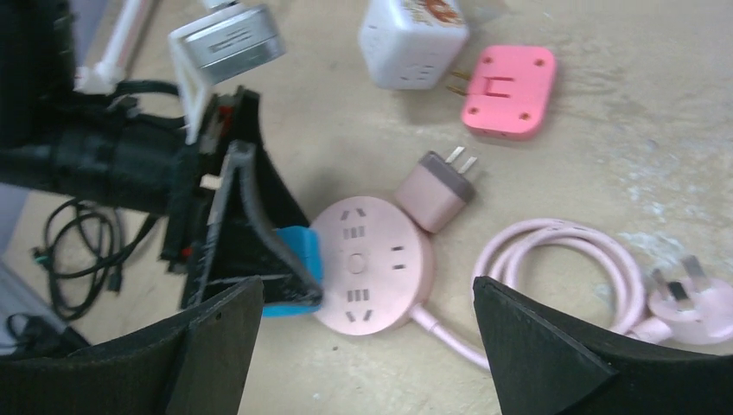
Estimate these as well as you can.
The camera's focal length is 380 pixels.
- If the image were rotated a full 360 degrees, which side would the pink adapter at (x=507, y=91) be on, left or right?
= right
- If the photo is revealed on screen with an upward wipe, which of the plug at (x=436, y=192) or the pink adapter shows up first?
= the plug
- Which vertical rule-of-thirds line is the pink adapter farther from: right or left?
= left
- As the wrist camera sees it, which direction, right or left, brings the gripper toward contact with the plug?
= right
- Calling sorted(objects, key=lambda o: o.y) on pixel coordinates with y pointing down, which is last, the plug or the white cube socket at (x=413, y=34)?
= the plug
